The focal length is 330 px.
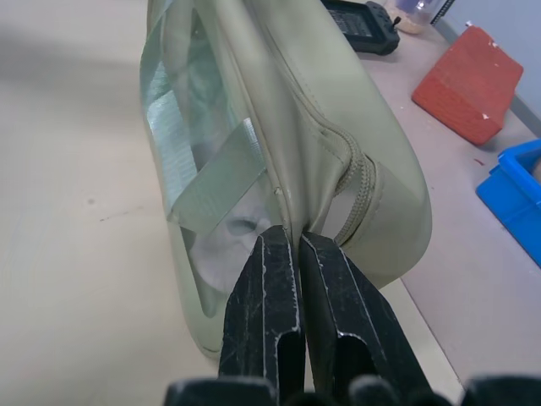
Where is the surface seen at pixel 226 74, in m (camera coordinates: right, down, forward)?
(-0.015, -0.047, 0.120)

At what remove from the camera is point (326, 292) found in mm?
67

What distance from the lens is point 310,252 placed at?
83mm

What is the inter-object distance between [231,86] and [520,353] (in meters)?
0.334

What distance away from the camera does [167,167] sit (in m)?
0.203

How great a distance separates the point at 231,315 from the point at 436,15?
70.5 cm

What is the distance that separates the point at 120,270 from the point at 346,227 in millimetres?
173

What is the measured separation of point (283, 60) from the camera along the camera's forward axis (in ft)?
0.444

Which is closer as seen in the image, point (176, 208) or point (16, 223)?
point (176, 208)

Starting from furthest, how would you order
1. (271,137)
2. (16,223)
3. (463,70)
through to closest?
(463,70)
(16,223)
(271,137)

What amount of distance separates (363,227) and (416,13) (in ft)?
1.999

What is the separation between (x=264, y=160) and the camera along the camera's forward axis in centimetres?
10.5

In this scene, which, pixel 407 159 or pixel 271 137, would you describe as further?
pixel 407 159

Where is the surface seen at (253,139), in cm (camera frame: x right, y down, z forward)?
(-0.5, -2.1, 10.8)

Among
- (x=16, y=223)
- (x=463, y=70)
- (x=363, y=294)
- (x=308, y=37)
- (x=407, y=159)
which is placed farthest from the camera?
(x=463, y=70)

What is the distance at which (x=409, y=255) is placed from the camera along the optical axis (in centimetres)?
12.8

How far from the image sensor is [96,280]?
21.4 centimetres

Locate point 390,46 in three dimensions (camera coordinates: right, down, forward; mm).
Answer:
(179, -234, 489)

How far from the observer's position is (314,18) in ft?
0.507

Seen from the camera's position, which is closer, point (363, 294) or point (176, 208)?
point (363, 294)

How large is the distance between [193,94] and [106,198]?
0.373 feet

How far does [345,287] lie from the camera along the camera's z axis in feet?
0.225

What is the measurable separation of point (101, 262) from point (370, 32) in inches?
18.42
